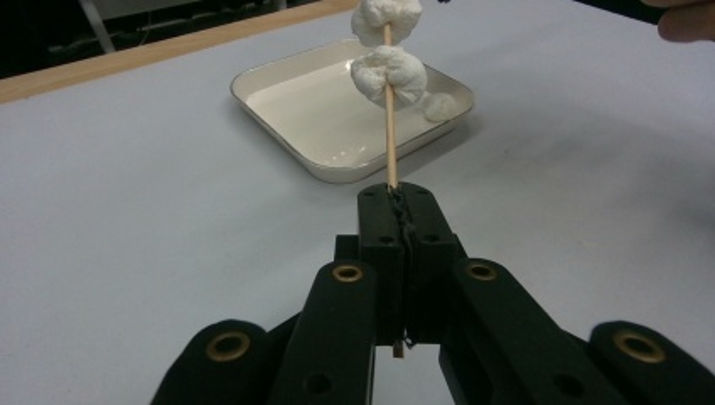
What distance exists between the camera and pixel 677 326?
176 millimetres

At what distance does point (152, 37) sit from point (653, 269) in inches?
82.39

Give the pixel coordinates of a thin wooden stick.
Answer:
[388,152]

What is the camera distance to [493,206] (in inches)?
8.98

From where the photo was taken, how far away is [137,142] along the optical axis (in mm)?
267

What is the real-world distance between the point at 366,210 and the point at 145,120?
0.26 meters

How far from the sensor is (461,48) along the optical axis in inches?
14.94

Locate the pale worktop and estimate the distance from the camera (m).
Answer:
(127, 194), 0.231 m

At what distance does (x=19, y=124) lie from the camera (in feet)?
0.92

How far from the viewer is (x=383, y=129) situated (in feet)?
0.91

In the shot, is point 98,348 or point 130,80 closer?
point 98,348

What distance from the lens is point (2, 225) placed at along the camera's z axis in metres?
0.21

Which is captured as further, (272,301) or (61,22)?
(61,22)

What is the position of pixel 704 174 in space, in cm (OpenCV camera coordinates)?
(24.0, -2.0, 25.2)

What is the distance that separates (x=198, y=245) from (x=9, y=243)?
0.346 ft

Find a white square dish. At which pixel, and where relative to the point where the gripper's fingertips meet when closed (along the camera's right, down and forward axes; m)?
[279,105], offset (-0.073, -0.087, 0.184)

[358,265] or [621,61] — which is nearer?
[358,265]

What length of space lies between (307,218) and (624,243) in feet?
0.61

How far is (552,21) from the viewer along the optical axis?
1.410ft

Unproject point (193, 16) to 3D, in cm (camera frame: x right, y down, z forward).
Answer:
(-84.6, -96.1, 186.8)
